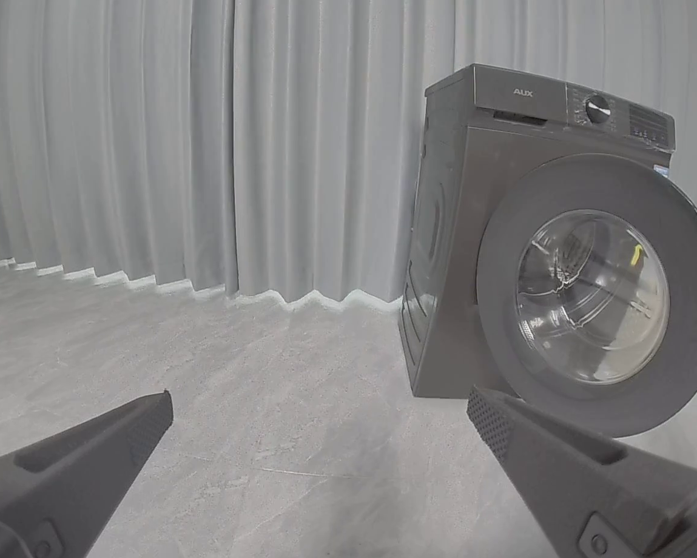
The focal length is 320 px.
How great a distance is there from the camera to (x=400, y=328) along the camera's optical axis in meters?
1.184

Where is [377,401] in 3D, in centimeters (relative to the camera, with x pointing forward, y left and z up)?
(87.7, -8.3, -34.5)

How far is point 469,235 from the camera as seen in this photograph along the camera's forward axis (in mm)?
659

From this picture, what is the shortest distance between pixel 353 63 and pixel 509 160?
2.162 feet

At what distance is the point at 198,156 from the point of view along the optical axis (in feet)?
3.360

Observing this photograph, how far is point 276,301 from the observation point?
1.305m

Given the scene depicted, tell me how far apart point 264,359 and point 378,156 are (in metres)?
0.800

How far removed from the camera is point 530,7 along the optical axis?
82.1 cm

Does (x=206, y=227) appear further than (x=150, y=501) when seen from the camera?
Yes

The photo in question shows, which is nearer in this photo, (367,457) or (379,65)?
(367,457)

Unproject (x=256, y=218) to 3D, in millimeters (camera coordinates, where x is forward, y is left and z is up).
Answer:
(1161, 353, 232)

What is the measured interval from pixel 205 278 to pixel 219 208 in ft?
1.031

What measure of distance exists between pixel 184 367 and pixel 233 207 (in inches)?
23.41

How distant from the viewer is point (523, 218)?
61.4cm

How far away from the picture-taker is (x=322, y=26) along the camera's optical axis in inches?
33.93

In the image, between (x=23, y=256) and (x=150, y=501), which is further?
(x=23, y=256)

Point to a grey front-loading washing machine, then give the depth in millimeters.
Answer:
(483, 171), 598 millimeters

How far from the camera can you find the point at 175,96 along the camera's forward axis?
0.929m
